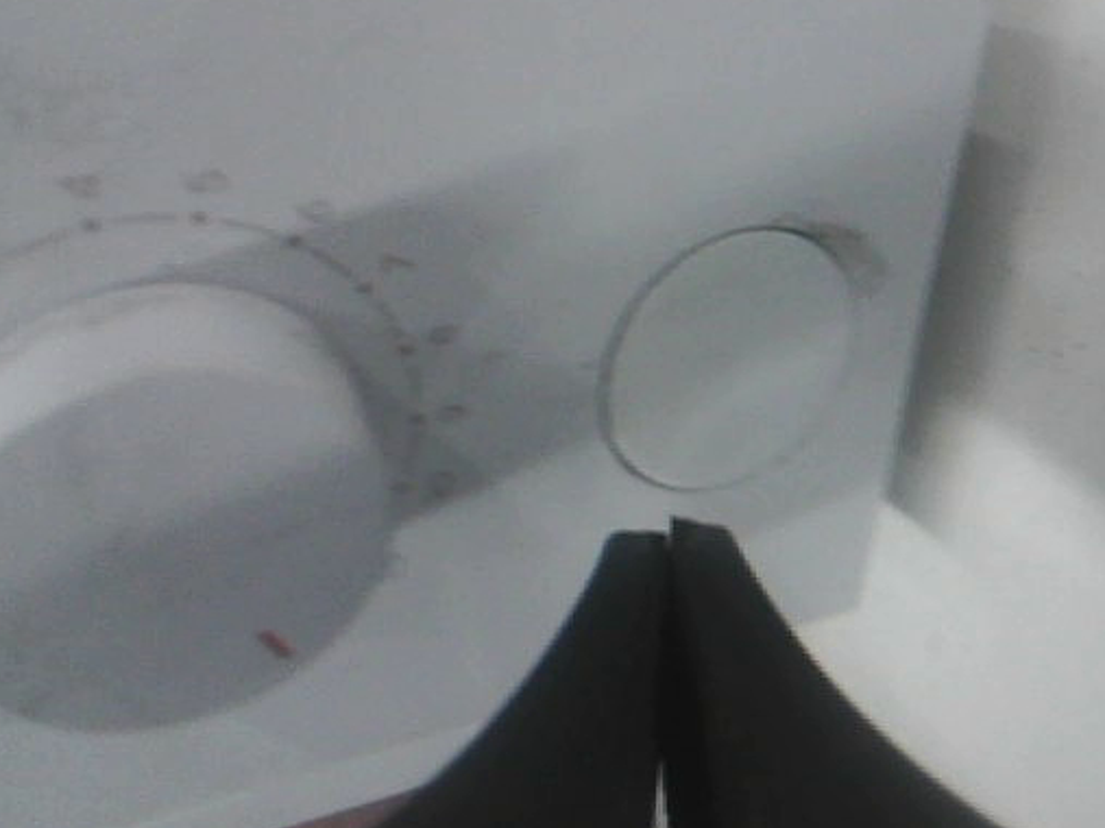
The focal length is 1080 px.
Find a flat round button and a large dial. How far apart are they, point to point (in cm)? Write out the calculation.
Flat round button: at (726, 356), depth ≈ 13.3 cm
Large dial: at (149, 502), depth ≈ 9.2 cm
Offset across the image ≈ 5.2 cm
Depth offset = 13.3 - 9.2 = 4.1 cm
Total distance = √(offset across the image² + depth offset²) = √(5.2² + 4.1²) = 6.6 cm
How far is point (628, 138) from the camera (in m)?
0.116
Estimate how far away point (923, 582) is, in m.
0.179
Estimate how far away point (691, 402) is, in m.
0.134
